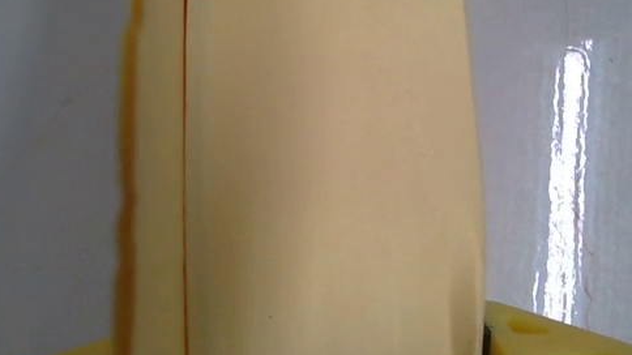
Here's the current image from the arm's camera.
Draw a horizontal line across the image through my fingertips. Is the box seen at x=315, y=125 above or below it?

above

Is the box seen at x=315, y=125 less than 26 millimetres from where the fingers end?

no

